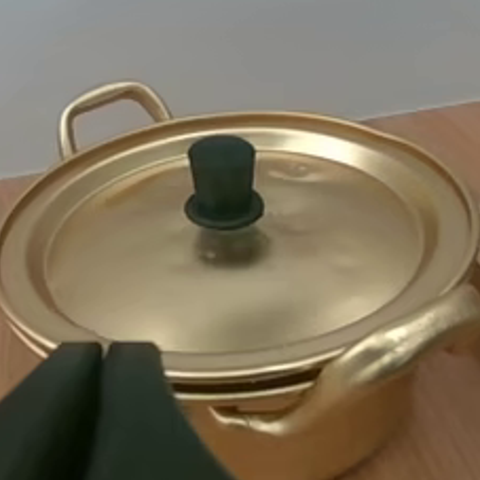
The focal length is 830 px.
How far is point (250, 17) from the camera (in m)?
0.477
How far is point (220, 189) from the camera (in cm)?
28.1
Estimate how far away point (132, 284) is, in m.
0.272
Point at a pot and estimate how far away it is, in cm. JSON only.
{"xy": [290, 250], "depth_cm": 27.4}
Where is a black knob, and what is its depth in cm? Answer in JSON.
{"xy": [225, 201], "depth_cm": 28.4}
